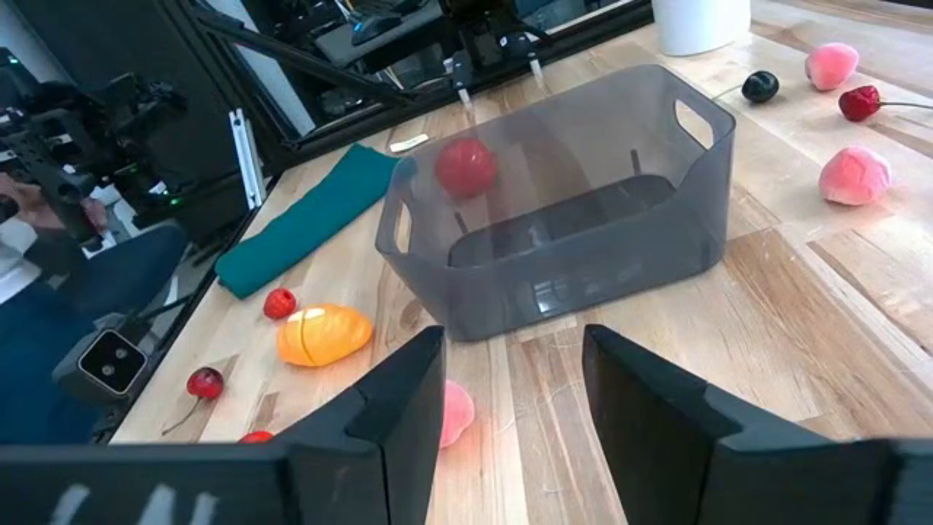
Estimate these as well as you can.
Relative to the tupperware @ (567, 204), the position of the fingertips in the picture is lower.
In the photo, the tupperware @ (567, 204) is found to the right of the gripper.
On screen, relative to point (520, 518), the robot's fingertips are higher.
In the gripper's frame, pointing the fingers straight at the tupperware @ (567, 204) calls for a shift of 6.2 cm right and 3.3 cm down.
